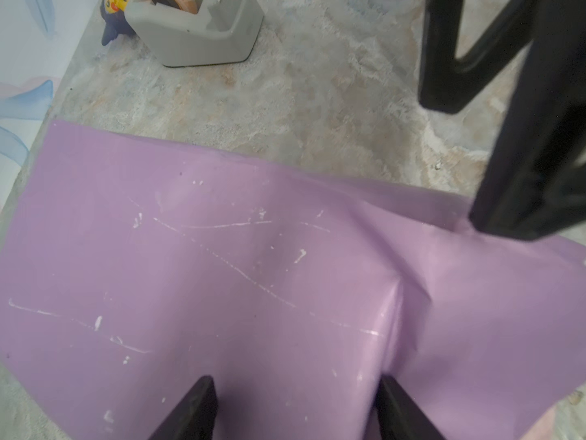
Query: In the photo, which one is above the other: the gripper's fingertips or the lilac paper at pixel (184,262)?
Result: the lilac paper at pixel (184,262)
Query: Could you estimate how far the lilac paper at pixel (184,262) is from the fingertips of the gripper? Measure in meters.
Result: approx 0.068 meters
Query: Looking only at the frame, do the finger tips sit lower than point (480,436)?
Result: no
